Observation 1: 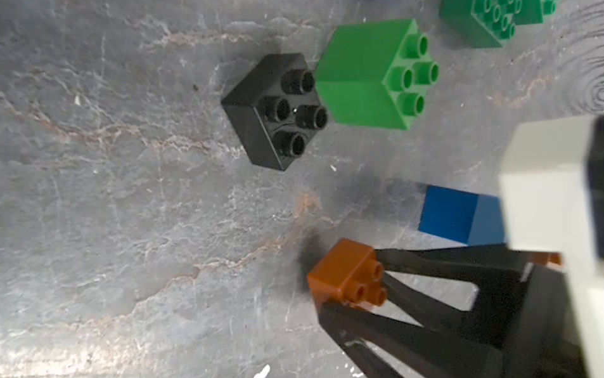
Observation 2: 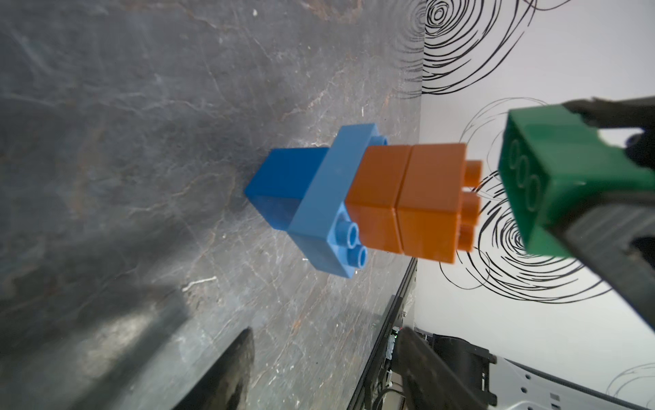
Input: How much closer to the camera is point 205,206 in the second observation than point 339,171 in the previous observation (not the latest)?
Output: 132mm.
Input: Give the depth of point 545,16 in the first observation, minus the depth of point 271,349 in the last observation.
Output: 223mm.
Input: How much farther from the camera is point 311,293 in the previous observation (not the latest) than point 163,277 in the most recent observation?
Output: 128mm.
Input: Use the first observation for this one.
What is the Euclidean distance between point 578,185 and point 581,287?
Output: 32mm.
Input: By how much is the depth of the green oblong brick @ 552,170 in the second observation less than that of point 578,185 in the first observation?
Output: 52mm.
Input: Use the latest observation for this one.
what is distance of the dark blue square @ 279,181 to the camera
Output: 112mm.
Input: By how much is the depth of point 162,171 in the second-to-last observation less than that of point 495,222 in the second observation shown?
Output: 392mm.
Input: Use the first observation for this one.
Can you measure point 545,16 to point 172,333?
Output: 364mm.
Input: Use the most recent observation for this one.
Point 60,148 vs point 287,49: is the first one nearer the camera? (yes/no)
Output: Yes.
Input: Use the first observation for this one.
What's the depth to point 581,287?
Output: 136mm.
